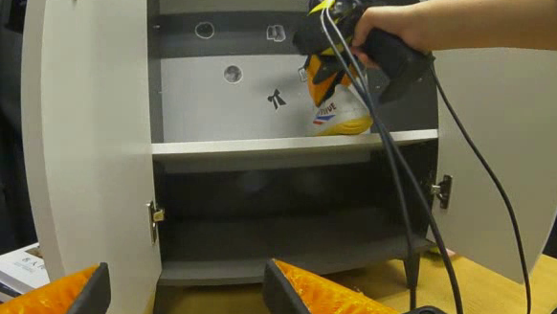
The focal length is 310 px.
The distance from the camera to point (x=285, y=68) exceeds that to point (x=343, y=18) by 11.8 inches.
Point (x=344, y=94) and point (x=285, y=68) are 10.7 inches apart.
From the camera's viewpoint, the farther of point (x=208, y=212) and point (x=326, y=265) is point (x=208, y=212).
